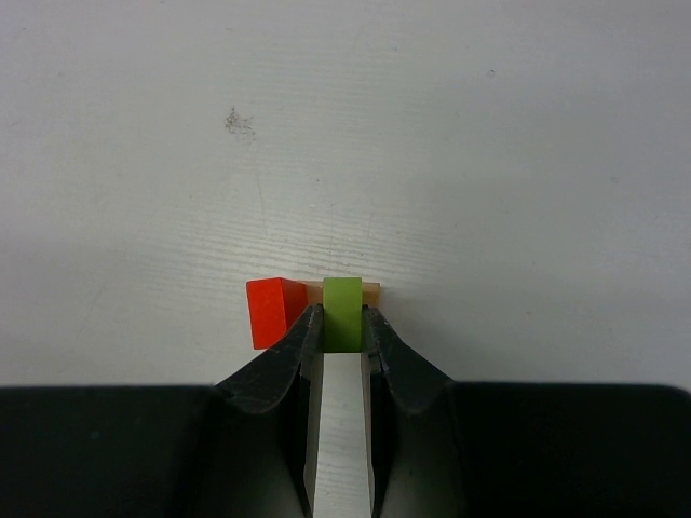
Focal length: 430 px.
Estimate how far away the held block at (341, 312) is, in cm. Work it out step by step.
Real size ≈ 2.5 cm
Edges: (341, 277), (343, 352)
Size in pixels = √((343 − 341)² + (352 − 277)²) = 75 px
Depth = focal length × real size ÷ size in pixels = 430 × 2.5 ÷ 75 = 14.3 cm
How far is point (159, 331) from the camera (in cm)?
22.6
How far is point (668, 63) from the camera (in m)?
0.219
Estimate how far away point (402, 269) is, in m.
0.219
